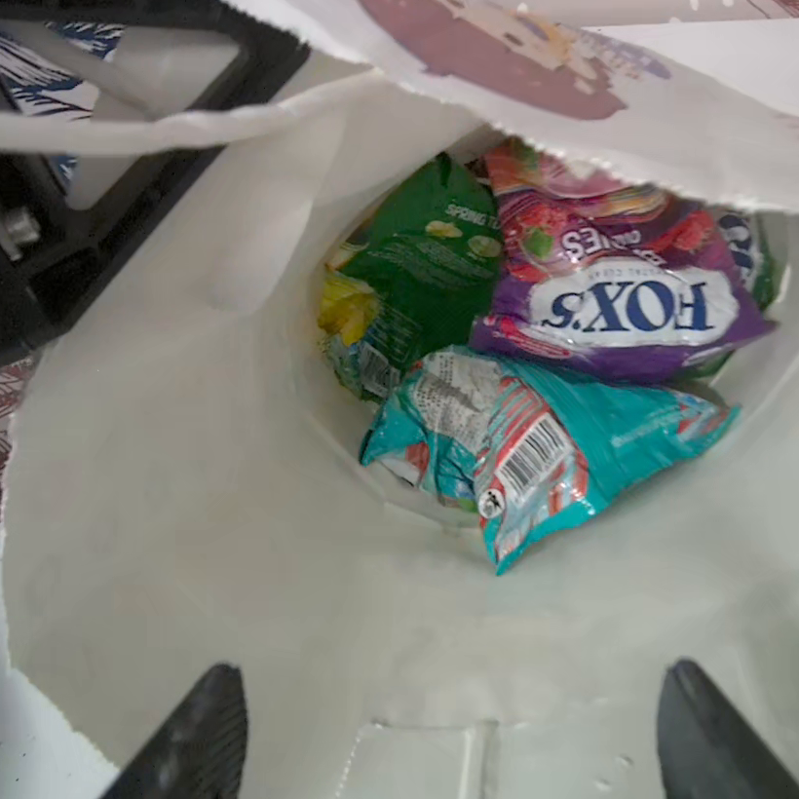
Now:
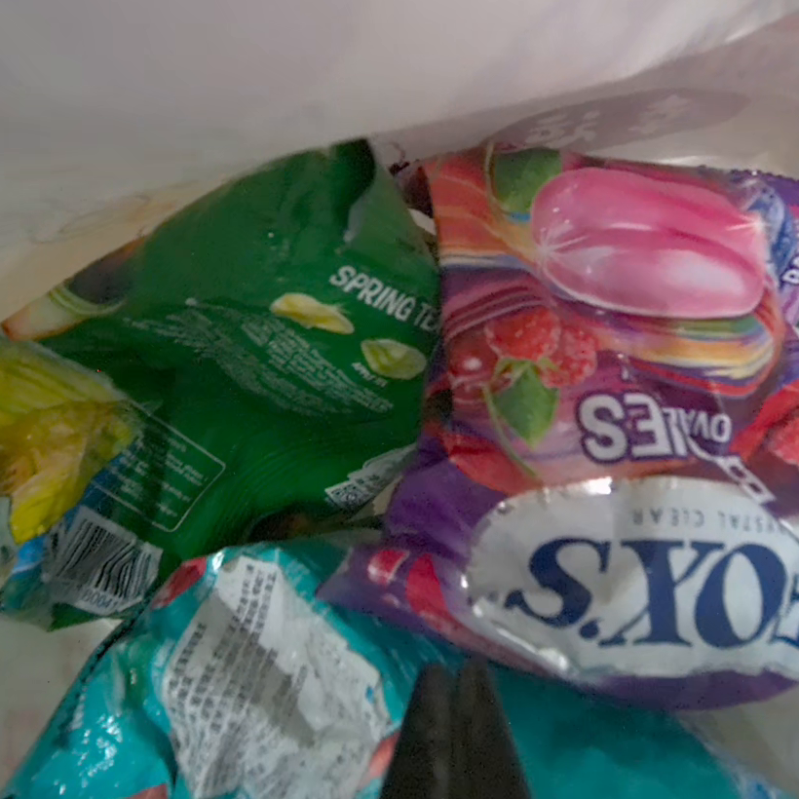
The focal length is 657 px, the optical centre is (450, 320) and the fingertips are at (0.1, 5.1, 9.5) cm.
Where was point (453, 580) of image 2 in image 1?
[520, 324]
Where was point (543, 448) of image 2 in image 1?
[548, 260]
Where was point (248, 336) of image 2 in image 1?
[420, 249]
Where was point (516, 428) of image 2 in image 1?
[535, 254]
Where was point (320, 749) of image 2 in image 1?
[483, 414]
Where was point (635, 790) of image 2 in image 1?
[614, 393]
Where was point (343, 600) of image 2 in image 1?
[480, 344]
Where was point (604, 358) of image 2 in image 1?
[570, 217]
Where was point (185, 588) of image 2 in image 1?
[415, 370]
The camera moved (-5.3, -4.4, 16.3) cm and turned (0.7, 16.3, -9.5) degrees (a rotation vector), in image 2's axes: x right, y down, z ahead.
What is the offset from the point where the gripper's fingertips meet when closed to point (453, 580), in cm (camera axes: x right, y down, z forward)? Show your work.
Match in image 1: (520, 324)
Lens distortion: small
With the camera's turn undone = (520, 324) rotated by (-0.7, -16.3, 9.5) degrees = (330, 328)
Disparity in y = 328 − 580 = -252 px
Pixels from centre = 328 − 320 = 8 px
Depth = (focal length × move down − pixels from centre × move ahead) / disparity = (657 × (-4.4) − 8 × 16.3) / (-252) = (-2890.8 − 130.4) / (-252) = -3021.2 / (-252) = 12.0 cm
Right of the camera ≈ 0.1 cm
Down from the camera ≈ 4.4 cm
From the fingertips = (right, down, depth) − fingertips = (0.1, 4.4, 12.0) − (0.1, 5.1, 9.5) = (0.0, -0.7, 2.5) cm
Would closing now pinch that exact spot? no
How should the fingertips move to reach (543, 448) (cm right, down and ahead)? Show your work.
Match in image 1: (548, 260)
Lens distortion: small, but non-square pixels can throw off triangulation
Estimated depth ≈ 12.5 cm
Right of the camera = (x − centre x) × depth / focal length = (543 − 450) × 12.5 / 657 = 1.8 cm
Down from the camera = (y − centre y) × depth / focal length = (448 − 320) × 12.5 / 657 = 2.4 cm
From the fingertips = (right, down, depth) − fingertips = (1.8, 2.4, 12.5) − (0.1, 5.1, 9.5) = (1.7, -2.7, 3.0) cm
Would closing now pinch that exact spot? no
